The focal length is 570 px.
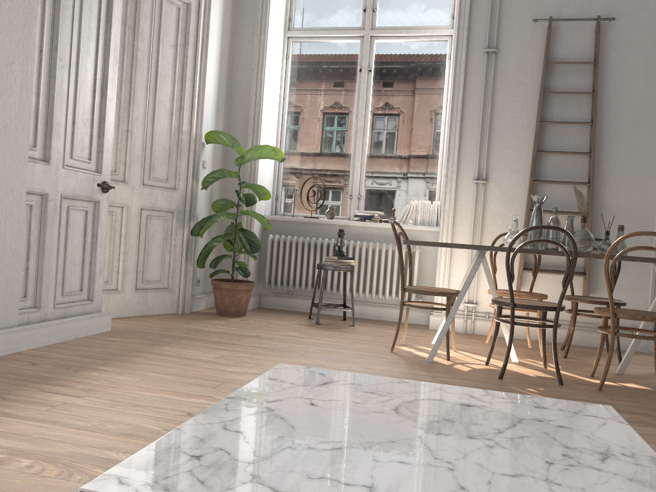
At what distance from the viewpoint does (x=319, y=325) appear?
4923mm

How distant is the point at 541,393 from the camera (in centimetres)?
309

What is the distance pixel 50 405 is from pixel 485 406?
1790 millimetres

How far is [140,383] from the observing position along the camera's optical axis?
2.69 m

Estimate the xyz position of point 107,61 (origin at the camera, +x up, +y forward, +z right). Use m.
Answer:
(1.26, 3.78, -1.47)

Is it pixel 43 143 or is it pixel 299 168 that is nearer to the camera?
pixel 43 143

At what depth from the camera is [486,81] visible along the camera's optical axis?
5.06 m

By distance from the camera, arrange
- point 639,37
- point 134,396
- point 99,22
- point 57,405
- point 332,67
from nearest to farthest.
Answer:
point 57,405 < point 134,396 < point 99,22 < point 639,37 < point 332,67

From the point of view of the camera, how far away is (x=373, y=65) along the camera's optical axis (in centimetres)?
579

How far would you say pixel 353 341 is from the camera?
13.9ft

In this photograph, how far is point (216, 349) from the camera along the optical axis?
11.8ft

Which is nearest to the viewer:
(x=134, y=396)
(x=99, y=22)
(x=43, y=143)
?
(x=134, y=396)

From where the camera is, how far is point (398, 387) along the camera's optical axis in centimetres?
141

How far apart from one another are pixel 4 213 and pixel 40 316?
0.68m

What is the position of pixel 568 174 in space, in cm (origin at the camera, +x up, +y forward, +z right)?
(66, 490, 208)

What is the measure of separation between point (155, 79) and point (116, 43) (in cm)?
79

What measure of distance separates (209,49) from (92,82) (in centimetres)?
170

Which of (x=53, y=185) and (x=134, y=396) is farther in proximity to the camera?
(x=53, y=185)

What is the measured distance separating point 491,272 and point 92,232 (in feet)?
10.8

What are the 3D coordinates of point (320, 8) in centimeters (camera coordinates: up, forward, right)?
(253, 593, -8)

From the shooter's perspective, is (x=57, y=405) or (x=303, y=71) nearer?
(x=57, y=405)

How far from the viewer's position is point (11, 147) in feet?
9.89

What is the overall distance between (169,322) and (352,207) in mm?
2249
